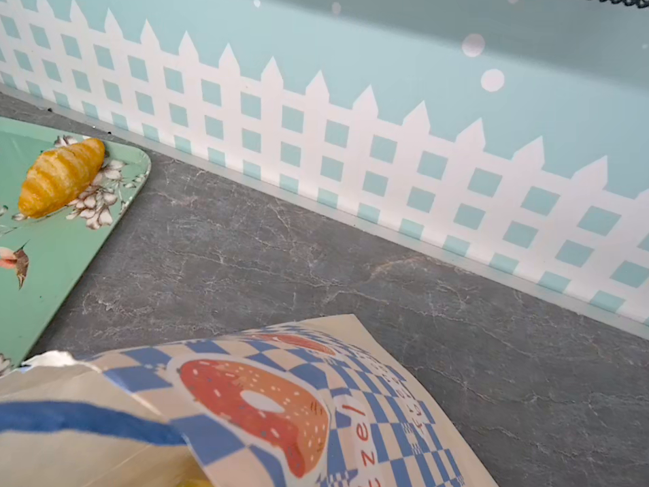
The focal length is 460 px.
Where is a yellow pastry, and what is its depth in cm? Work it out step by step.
Location: (64, 171)
Endpoints: (19, 211), (98, 139)
Size in the image = √((98 - 19)² + (211 - 139)²) = 107 px
Real size ≈ 13.6 cm
Distance = focal length × real size / size in the image = 460 × 13.6 / 107 = 58.5 cm
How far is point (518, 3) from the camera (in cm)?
39.1
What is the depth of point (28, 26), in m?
0.688
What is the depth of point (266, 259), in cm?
55.6
